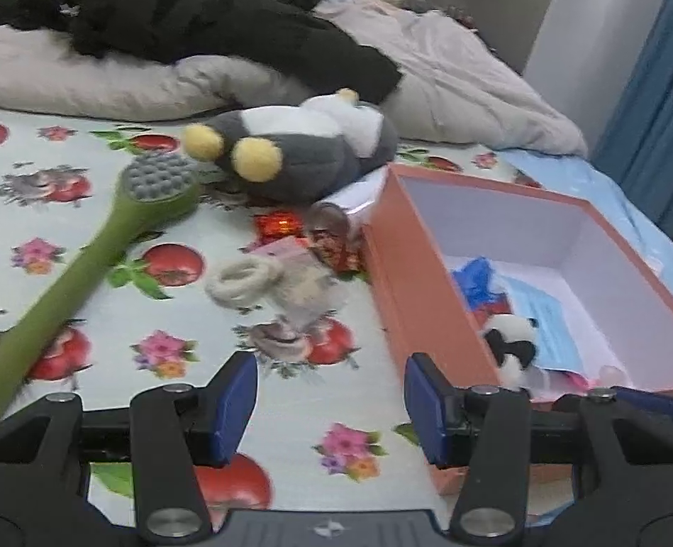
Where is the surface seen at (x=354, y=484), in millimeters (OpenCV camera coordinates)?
(15, 166, 395)

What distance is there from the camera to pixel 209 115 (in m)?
0.831

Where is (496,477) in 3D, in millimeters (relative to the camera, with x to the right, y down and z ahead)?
(23, 30, 71)

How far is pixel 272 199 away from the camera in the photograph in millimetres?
690

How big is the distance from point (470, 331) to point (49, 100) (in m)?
0.686

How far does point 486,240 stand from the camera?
68.4 centimetres

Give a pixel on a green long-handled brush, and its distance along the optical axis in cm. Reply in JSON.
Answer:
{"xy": [64, 292], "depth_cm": 43.6}

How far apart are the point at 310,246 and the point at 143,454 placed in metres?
0.538

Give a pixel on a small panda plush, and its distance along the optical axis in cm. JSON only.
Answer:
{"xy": [511, 345], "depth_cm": 48.5}

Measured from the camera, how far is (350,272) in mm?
619

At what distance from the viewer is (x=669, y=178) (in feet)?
7.164

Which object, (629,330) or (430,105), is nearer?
(629,330)

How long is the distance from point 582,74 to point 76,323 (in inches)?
95.53

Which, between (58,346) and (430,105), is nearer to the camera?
(58,346)

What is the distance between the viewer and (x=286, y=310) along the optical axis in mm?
538

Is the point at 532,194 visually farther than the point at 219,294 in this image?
Yes

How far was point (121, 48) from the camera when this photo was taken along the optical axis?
0.777m

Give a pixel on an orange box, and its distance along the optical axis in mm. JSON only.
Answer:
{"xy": [404, 284], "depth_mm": 519}

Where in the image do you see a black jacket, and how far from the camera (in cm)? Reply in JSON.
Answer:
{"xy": [191, 2], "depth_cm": 79.1}

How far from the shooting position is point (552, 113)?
127.0 centimetres

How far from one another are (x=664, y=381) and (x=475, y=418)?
54.5 centimetres
